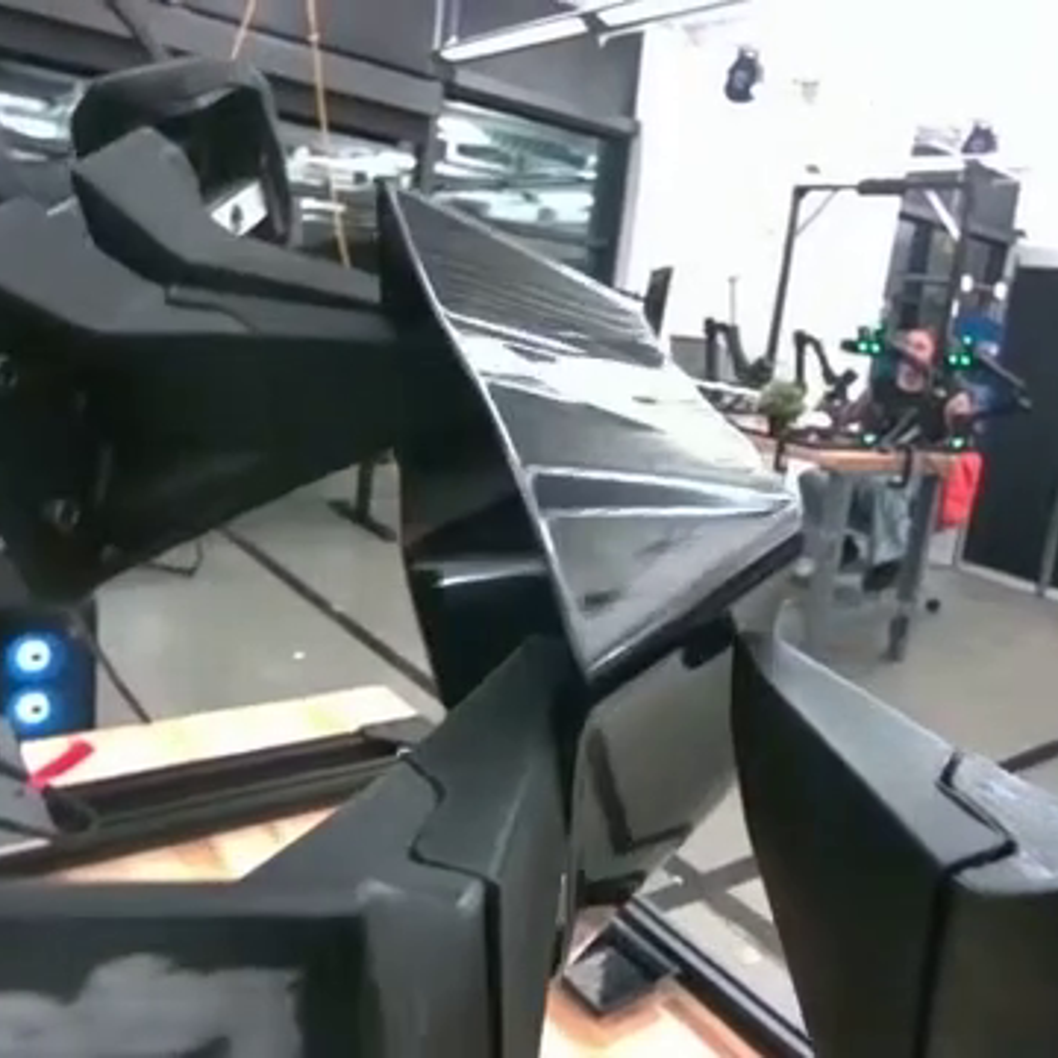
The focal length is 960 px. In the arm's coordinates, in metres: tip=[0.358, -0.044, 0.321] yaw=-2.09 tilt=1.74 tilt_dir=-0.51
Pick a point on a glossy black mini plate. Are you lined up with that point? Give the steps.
Glossy black mini plate: pixel (586, 468)
Where the gripper would land if lowered vertically: (675, 686)
Gap right in the picture ~ -0.013 m
Gap up in the picture ~ 0.000 m
Picture right, in the arm's axes = (cos(yaw), sin(yaw)) = (cos(-2.09), sin(-2.09)) = (-0.496, -0.868)
Picture up, in the arm's axes = (-sin(yaw), cos(yaw)) = (0.868, -0.496)
Move = gap right * picture right + gap up * picture up = -0.013 * (-0.496, -0.868) + 0.000 * (0.868, -0.496) = (0.006, 0.011) m
Goal = tip + move = (0.358, -0.044) + (0.006, 0.011) = (0.364, -0.033) m
Distance to move = sqrt(0.006**2 + 0.011**2) = 0.013 m
Lined up (within 0.02 m)? 0.013 < 0.02, so yes
